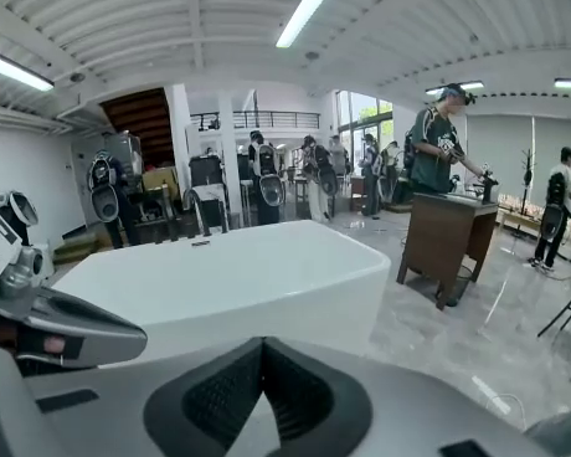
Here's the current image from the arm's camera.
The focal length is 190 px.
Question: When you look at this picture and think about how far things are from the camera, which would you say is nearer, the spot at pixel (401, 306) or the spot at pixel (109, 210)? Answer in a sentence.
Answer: In this photo, of the spot at pixel (401, 306) and the spot at pixel (109, 210), the one closer to the camera is the spot at pixel (401, 306).

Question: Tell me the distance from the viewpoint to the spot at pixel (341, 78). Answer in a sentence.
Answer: The depth of the spot at pixel (341, 78) is 298 centimetres.

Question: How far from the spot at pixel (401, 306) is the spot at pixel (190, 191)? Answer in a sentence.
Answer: Measured point to point, the spot at pixel (190, 191) and the spot at pixel (401, 306) are 335 centimetres apart.

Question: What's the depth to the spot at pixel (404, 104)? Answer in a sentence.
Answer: The camera depth at the spot at pixel (404, 104) is 366 centimetres.

